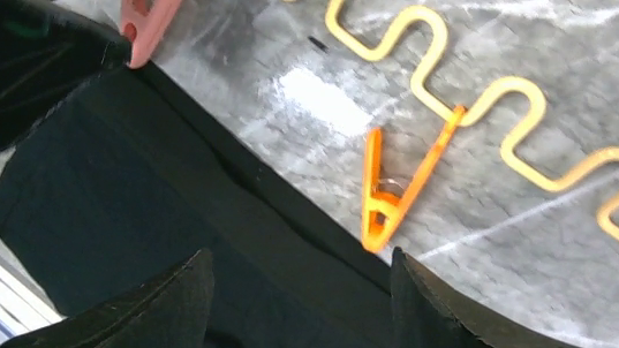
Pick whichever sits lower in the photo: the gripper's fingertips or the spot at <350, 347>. The spot at <350, 347>.
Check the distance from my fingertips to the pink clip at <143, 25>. 0.155 meters.
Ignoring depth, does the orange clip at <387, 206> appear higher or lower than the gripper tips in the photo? Higher.
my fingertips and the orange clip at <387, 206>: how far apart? 0.074 meters.
